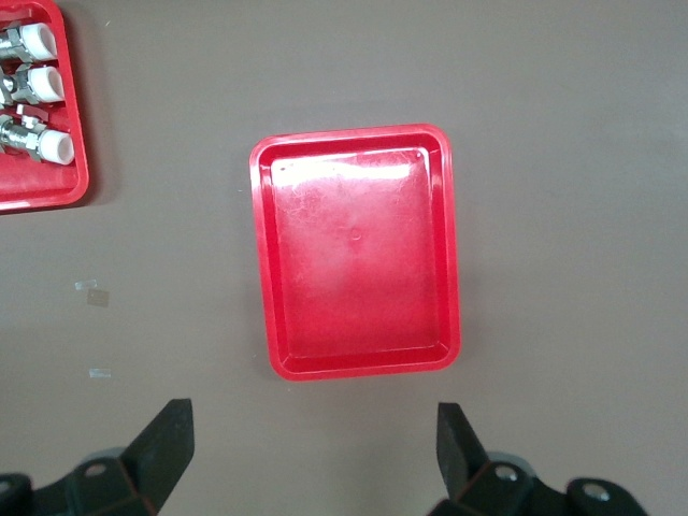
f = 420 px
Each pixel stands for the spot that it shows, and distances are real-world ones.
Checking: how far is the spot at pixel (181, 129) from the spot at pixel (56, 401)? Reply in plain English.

The distance of the spot at pixel (181, 129) from the spot at pixel (56, 401) is about 43.9 centimetres.

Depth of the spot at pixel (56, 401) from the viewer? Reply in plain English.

Measured from the camera, the spot at pixel (56, 401) is 60.8 centimetres away.

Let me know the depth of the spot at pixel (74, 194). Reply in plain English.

From the lens, the spot at pixel (74, 194) is about 54.5 centimetres away.

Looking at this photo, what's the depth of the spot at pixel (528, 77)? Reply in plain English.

The depth at the spot at pixel (528, 77) is 55.5 centimetres.

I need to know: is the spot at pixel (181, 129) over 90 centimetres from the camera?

no

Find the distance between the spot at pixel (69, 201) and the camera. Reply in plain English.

Relative to the camera, the spot at pixel (69, 201) sits at a depth of 54.6 centimetres.

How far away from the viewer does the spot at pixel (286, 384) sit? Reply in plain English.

The depth at the spot at pixel (286, 384) is 60.5 centimetres.

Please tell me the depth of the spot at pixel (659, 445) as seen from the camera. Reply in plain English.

The depth at the spot at pixel (659, 445) is 61.4 centimetres.

